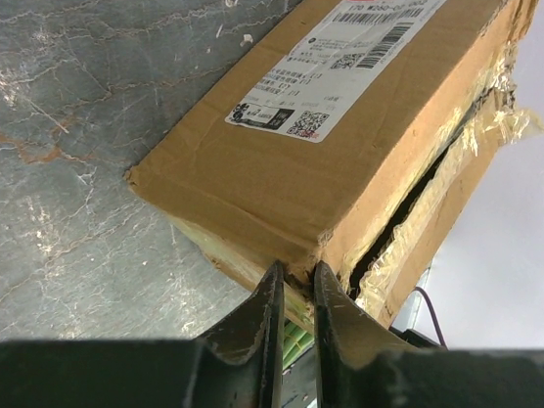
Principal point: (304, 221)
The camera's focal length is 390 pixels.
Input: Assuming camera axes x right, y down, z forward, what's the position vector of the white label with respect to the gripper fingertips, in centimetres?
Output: 0.1, -8.0, 3.9
